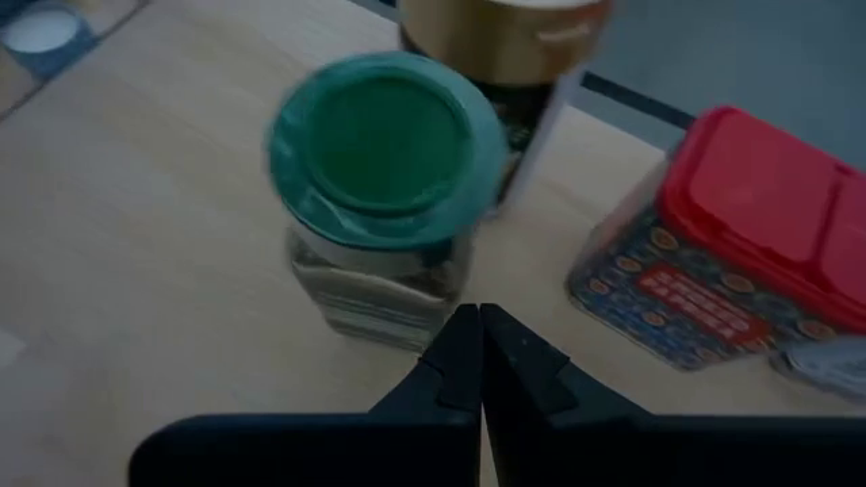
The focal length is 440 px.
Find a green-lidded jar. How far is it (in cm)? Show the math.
Position in the image: (386, 144)
Edges: (270, 155), (474, 226)
Apparent size = √((474 − 270)² + (226 − 155)²) = 216 px
Physical size ≈ 3.9 cm
Depth = focal length × physical size / apparent size = 440 × 3.9 / 216 = 7.9 cm
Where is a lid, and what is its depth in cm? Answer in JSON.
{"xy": [759, 198], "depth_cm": 11.4}
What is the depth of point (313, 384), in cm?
16.5
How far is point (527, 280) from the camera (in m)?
0.188
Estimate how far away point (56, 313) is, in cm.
16.8
